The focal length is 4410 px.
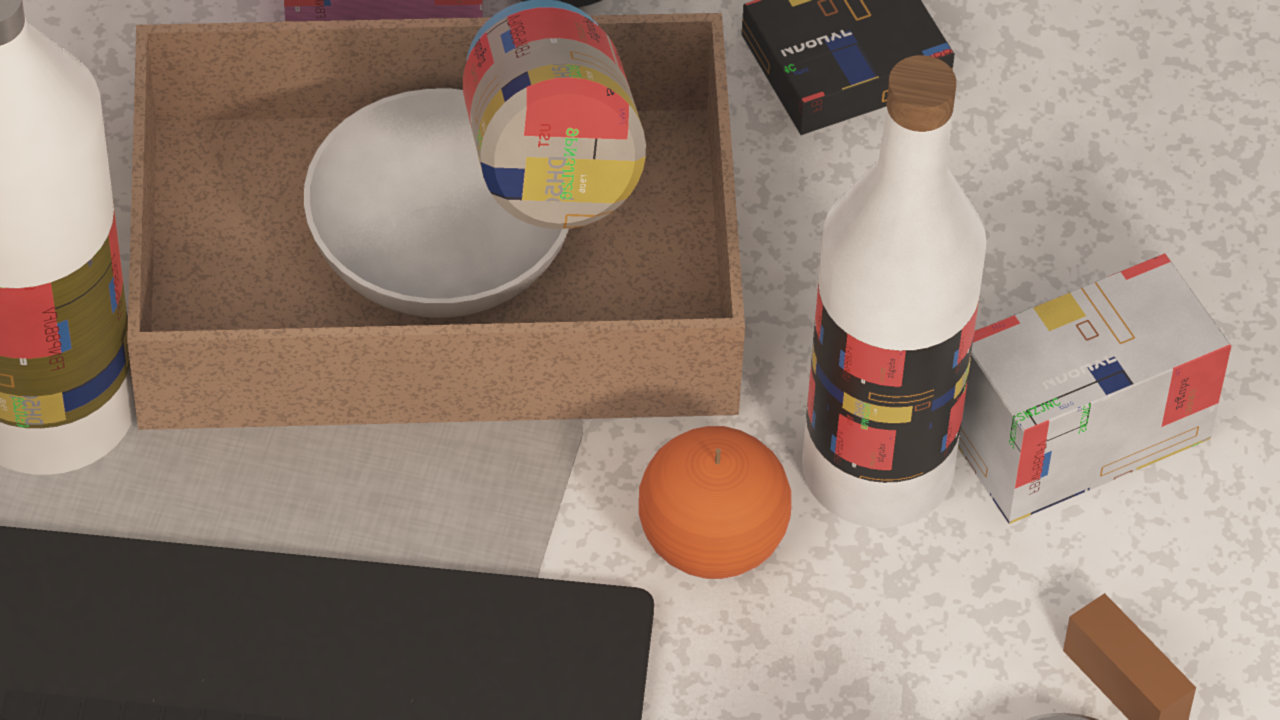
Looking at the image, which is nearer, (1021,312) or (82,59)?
(1021,312)

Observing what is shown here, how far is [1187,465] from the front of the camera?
2.202 m

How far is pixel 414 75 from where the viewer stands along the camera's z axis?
2289 millimetres

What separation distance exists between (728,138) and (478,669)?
1.009 feet

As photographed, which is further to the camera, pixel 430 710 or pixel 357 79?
pixel 357 79

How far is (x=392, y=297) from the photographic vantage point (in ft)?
7.177

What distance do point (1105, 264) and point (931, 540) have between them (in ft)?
0.646

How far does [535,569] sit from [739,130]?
296 mm

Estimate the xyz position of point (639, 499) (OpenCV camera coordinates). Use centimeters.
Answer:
(0.0, 6.8, 213.5)

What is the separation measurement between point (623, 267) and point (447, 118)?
0.120 metres

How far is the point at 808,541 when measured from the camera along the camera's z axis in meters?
2.171

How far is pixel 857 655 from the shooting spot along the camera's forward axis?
2133 mm

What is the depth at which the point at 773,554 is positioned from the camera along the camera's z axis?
2166 mm

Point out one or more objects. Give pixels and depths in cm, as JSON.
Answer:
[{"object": "block", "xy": [1126, 664], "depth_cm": 209.6}, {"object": "jar", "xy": [552, 115], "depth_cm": 212.2}]

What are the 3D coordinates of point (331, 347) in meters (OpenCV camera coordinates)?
(-0.150, -0.006, 2.149)

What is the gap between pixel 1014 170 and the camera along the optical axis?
2309 mm

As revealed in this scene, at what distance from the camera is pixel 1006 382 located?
2.129 meters
